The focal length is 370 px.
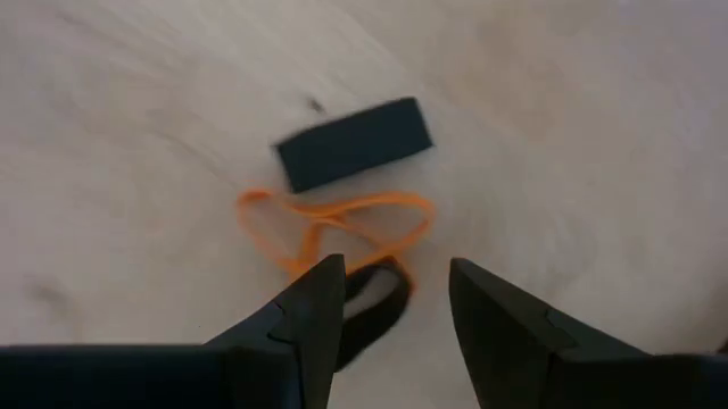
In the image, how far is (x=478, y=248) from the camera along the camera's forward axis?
148 mm

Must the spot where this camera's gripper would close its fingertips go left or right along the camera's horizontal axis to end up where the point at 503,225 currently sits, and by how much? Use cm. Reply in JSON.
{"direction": "right", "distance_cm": 4.4}

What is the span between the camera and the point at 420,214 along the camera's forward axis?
147mm

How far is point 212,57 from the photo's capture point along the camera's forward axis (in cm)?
14.2

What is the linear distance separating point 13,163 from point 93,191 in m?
0.033

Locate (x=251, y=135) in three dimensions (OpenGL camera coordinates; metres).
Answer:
(-0.045, 0.028, -0.145)

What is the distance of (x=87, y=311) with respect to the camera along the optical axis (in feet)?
0.488

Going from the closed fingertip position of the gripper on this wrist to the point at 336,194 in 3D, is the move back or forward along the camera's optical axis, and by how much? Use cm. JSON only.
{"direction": "forward", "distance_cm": 3.7}

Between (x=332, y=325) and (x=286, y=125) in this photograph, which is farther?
(x=286, y=125)

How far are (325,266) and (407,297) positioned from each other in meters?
0.056

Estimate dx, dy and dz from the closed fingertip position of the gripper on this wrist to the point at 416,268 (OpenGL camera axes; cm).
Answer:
(1.0, -0.6, -3.9)

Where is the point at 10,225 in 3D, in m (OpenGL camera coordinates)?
(-0.142, -0.008, -0.146)

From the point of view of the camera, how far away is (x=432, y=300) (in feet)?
0.489

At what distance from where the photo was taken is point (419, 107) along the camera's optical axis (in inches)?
5.28

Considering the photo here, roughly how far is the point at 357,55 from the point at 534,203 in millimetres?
91

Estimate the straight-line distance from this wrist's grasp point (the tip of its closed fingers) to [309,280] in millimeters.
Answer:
34

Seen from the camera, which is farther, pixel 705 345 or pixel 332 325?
pixel 705 345

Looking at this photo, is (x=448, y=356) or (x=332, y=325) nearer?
(x=332, y=325)

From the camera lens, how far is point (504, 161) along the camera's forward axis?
5.73 inches

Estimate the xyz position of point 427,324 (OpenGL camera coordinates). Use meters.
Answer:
(0.025, -0.048, -0.150)

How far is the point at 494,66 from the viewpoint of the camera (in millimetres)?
143

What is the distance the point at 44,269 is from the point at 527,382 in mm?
179

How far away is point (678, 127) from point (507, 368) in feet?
0.446

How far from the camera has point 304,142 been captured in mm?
133

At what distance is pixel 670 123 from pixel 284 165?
0.151m
